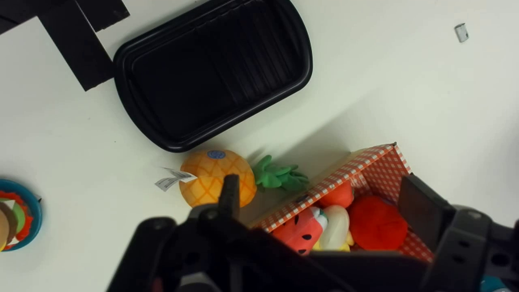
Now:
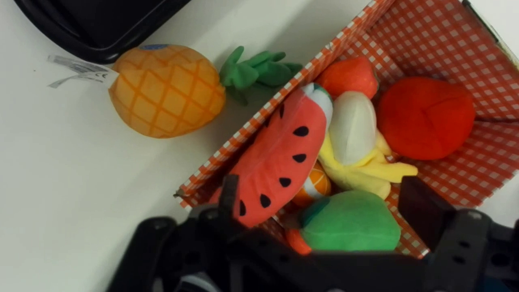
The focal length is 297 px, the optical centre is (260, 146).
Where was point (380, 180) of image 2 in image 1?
hidden
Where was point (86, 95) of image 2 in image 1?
[150, 166]
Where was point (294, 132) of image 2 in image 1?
[302, 236]
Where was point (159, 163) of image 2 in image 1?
hidden
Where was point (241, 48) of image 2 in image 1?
[269, 157]
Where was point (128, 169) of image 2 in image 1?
hidden
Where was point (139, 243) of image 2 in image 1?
on the gripper
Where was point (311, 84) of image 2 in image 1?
[318, 211]
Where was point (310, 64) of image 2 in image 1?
[319, 195]
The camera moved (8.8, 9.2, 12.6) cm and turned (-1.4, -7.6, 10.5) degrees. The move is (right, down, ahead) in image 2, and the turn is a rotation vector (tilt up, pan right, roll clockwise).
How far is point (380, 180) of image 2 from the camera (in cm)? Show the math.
Same point in image 1: hidden, so can't triangulate
Estimated depth: about 26.8 cm
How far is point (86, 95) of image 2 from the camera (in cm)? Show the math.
Same point in image 1: (150, 166)
Lens distortion: small
With the camera's turn undone = (150, 166) rotated by (1.4, 7.6, -10.5) degrees = (197, 174)
Parallax in x = 197 - 86 = 111 px
Pixels from centre = 197 - 260 = -63 px
Depth = (focal length * move right - pixels from centre * move ahead) / parallax = (297 * 8.8 - (-63) * 12.6) / 111 = (2613.6 - (-793.8)) / 111 = 3407.4 / 111 = 30.7 cm
